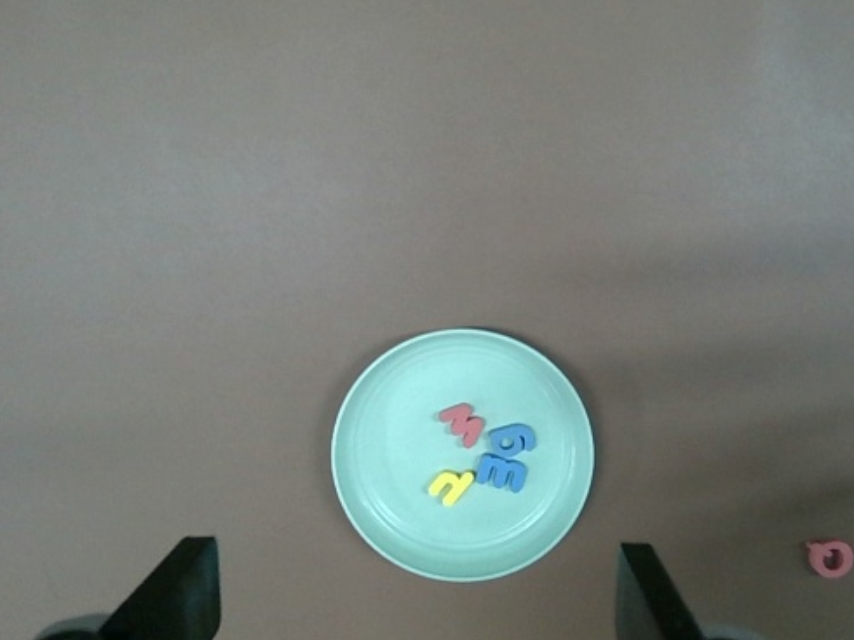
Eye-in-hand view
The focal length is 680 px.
Q1. how wide is the green plate, more than 30cm? Answer yes or no.
A1. no

